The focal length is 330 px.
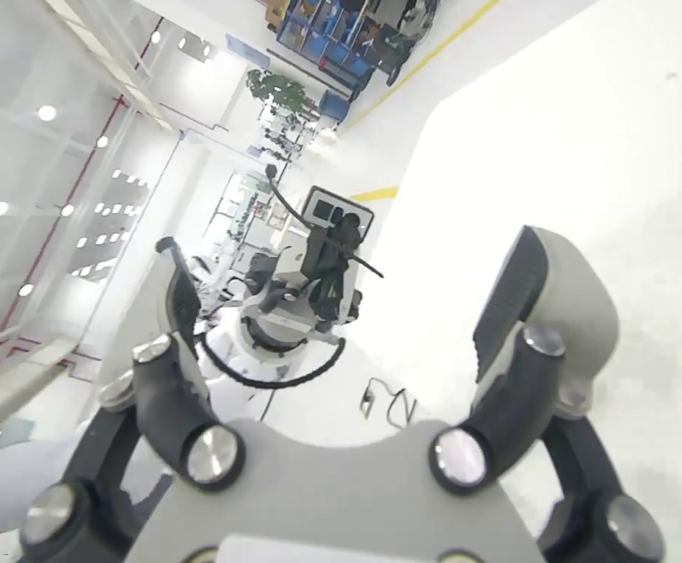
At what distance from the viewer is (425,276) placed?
0.546 meters

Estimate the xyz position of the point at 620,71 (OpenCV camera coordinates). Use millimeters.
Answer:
(310, -232, 326)

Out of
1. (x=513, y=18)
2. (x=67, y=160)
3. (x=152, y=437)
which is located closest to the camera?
(x=152, y=437)

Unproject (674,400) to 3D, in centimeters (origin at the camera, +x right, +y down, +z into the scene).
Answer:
(22.6, 7.7, 23.9)

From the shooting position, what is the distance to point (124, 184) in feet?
21.164

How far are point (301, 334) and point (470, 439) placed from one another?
0.718ft

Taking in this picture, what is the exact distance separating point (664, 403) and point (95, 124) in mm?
8160

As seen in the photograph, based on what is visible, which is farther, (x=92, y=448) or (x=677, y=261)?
(x=677, y=261)

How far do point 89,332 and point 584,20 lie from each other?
845.4 cm

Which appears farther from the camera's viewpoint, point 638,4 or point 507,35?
point 507,35

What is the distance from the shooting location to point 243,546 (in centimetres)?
5.6

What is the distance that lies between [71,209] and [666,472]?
8164 millimetres

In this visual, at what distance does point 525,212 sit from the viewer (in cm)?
39.5

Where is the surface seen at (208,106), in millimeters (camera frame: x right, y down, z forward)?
(-2740, -3612, 6179)

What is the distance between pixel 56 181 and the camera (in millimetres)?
5611

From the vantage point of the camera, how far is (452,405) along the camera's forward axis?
415 millimetres

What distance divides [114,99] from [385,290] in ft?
26.325

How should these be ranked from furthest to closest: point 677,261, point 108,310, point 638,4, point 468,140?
point 108,310 → point 468,140 → point 638,4 → point 677,261

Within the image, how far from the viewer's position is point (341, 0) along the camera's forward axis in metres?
3.598

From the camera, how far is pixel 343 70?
4301 mm

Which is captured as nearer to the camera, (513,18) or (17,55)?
(513,18)

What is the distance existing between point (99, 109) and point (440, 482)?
26.649ft

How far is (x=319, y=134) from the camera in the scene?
18.640ft
